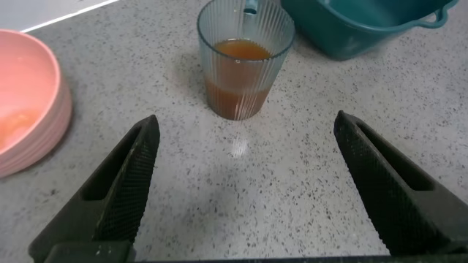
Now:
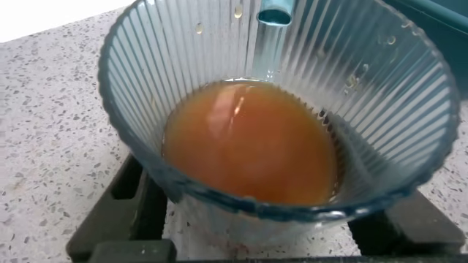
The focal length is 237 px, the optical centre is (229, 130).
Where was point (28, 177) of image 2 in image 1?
[124, 85]
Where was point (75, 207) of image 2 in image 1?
[150, 99]
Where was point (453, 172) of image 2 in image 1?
[342, 93]
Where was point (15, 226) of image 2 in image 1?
[124, 105]
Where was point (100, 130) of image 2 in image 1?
[156, 64]
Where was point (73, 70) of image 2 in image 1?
[134, 30]
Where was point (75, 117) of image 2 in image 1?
[141, 57]
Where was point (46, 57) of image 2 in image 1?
[116, 21]
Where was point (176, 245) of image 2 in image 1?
[199, 115]
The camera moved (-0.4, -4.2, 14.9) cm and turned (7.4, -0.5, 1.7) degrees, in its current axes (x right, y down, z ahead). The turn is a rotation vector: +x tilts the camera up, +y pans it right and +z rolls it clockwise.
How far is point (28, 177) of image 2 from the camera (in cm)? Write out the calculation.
Match in image 1: (124, 85)
Lens distortion: small
Corrected for the turn = (124, 85) rotated by (-7.4, 0.5, -1.7) degrees = (127, 119)
Parallax in x = 127 − 28 = 99 px
Pixels from centre = 127 − 229 = -102 px
Depth = (focal length × move right − pixels from centre × move ahead) / parallax = (237 × (-0.4) − (-102) × 14.9) / 99 = (-94.8 − (-1519.8)) / 99 = 1425 / 99 = 14.4 cm
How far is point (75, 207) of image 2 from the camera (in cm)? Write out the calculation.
Match in image 1: (150, 99)
Lens distortion: small
Corrected for the turn = (150, 99) rotated by (-7.4, 0.5, -1.7) degrees = (152, 132)
Parallax in x = 152 − 75 = 77 px
Pixels from centre = 152 − 229 = -77 px
Depth = (focal length × move right − pixels from centre × move ahead) / parallax = (237 × (-0.4) − (-77) × 14.9) / 77 = (-94.8 − (-1147.3)) / 77 = 1052.5 / 77 = 13.7 cm
